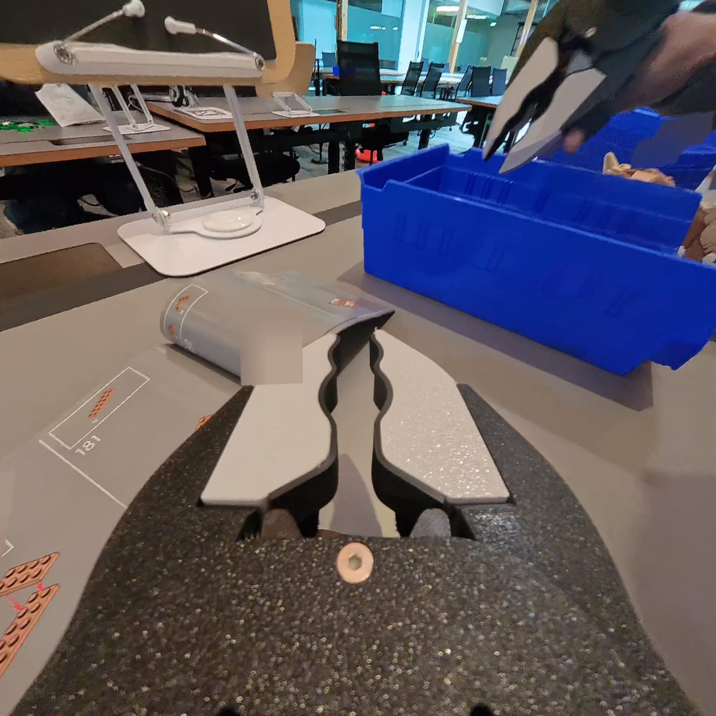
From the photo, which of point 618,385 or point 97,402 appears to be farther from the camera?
point 618,385

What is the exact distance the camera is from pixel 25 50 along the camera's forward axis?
247mm

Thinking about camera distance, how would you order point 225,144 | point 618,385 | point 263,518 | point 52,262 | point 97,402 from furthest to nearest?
1. point 225,144
2. point 52,262
3. point 618,385
4. point 97,402
5. point 263,518

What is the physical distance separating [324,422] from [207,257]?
1.093ft

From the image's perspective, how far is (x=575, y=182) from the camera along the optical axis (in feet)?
1.14

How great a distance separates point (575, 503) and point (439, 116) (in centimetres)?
340.8

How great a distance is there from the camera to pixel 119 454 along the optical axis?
0.17 m

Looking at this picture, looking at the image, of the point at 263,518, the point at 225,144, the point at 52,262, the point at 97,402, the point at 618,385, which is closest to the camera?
the point at 263,518

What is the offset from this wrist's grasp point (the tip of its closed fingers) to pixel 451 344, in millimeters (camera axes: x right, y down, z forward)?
(85, -3, 126)

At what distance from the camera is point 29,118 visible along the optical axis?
1.35m

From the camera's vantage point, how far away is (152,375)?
0.680 feet

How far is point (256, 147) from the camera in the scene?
1.63m

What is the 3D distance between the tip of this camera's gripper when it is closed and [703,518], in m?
0.23

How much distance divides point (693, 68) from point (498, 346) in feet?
0.93

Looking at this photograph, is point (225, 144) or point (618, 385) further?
point (225, 144)

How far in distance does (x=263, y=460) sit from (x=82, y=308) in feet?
1.01

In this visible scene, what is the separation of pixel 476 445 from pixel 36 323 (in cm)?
35.3

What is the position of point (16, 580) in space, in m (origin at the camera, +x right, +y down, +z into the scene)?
(-0.152, 0.099, 0.133)

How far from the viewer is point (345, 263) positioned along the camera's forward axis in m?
0.36

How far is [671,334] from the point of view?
0.694 feet

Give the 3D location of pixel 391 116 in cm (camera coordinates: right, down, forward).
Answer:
(22.0, -160.4, 199.9)

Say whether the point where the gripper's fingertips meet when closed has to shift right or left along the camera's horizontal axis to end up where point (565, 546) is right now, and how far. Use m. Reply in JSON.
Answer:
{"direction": "right", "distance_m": 0.039}

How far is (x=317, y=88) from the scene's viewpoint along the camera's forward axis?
4891 millimetres

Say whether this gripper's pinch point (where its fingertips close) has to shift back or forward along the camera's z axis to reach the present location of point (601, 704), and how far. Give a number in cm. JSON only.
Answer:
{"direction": "back", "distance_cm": 10.7}

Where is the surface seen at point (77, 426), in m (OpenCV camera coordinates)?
(-0.171, 0.042, 0.183)

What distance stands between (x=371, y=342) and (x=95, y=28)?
1.316ft

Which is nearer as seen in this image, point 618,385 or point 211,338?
point 211,338
